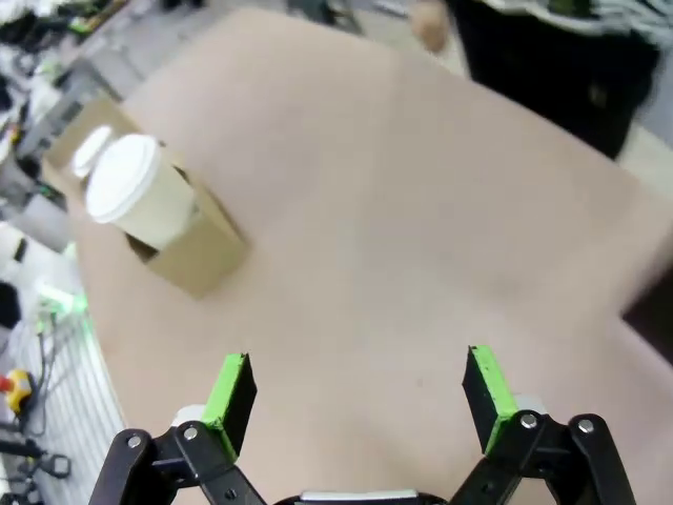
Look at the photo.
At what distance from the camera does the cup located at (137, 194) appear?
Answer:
The depth is 0.308 m.
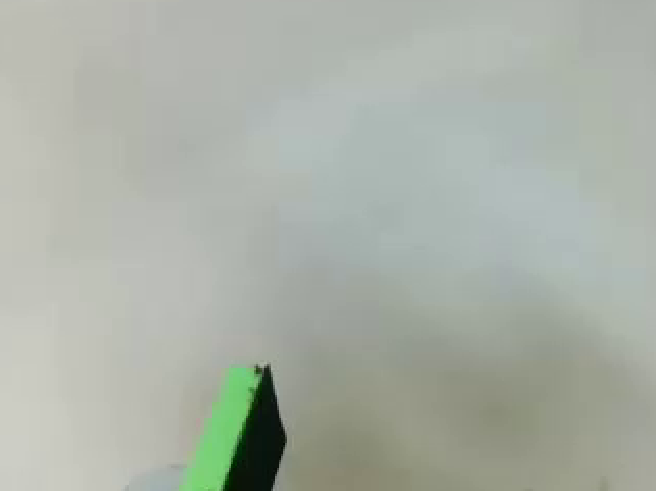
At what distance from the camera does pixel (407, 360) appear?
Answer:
The depth is 0.250 m.
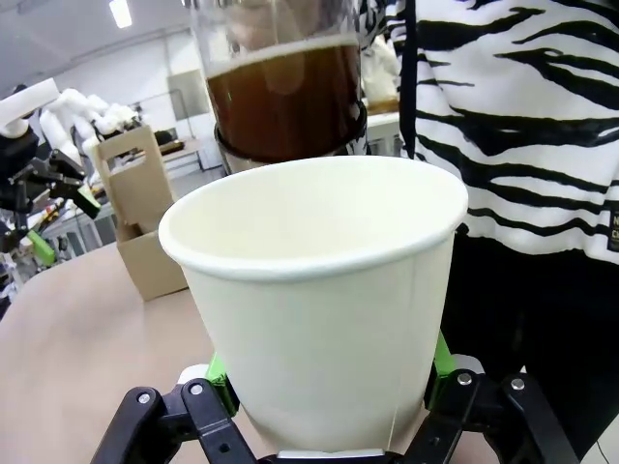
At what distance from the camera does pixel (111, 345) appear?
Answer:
The depth is 0.371 m.
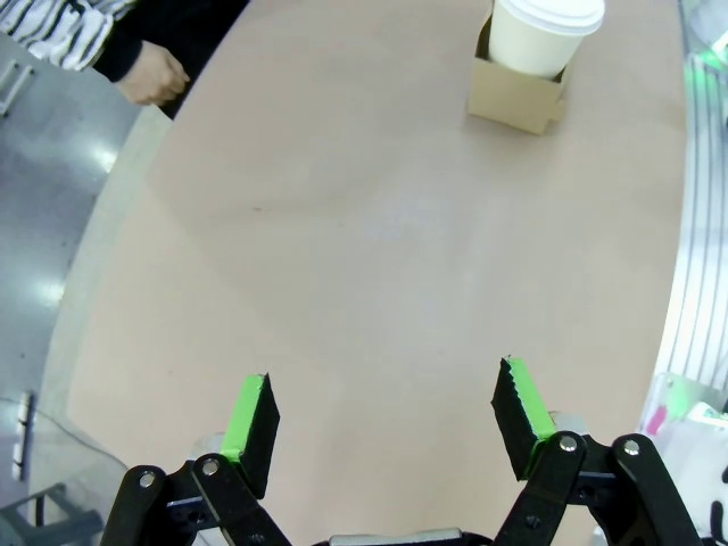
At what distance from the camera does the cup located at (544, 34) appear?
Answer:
The depth is 0.247 m.
